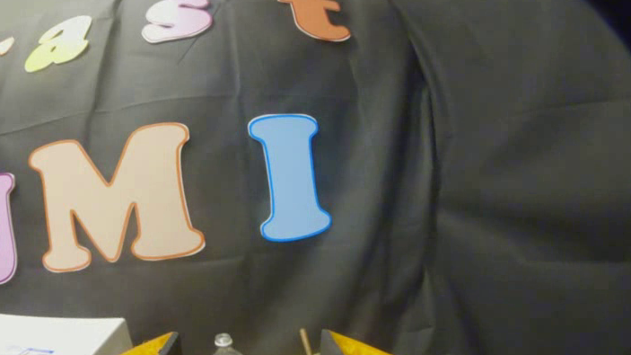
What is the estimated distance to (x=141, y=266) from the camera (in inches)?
17.84

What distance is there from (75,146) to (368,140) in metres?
0.660

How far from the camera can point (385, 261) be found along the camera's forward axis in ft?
2.203

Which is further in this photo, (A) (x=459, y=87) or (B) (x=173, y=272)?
(A) (x=459, y=87)

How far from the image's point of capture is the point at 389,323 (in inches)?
26.36

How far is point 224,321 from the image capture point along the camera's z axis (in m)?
0.501

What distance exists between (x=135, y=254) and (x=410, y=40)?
0.990 metres

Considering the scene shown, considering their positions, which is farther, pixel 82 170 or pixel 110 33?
pixel 110 33

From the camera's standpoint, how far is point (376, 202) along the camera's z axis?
662mm

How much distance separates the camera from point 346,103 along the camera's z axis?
2.302ft

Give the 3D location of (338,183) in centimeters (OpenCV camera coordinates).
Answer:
(5.3, 1.5, 65.0)

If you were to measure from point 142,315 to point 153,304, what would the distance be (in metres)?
0.040

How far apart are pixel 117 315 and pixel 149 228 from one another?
0.739 ft

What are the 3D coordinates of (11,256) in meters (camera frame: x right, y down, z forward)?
(-0.639, 0.165, 0.332)

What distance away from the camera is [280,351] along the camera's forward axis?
0.532m

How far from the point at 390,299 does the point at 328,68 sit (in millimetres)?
687

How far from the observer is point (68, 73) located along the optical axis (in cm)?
47.7

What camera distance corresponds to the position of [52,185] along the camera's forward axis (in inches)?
15.84

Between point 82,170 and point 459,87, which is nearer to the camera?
point 82,170

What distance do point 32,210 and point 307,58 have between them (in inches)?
30.23

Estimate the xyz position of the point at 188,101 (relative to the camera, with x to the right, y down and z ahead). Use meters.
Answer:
(-0.261, -0.196, 0.562)
